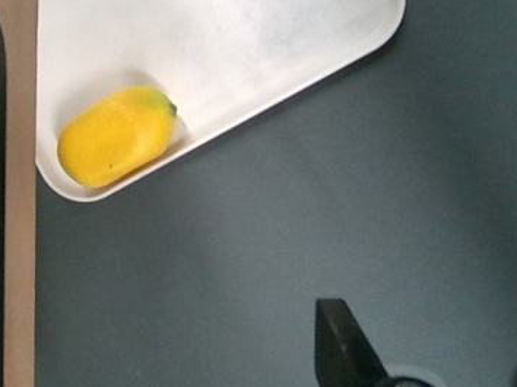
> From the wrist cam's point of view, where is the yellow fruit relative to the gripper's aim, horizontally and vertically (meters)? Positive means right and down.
(-0.026, -0.018)
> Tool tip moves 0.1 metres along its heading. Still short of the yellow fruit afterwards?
yes
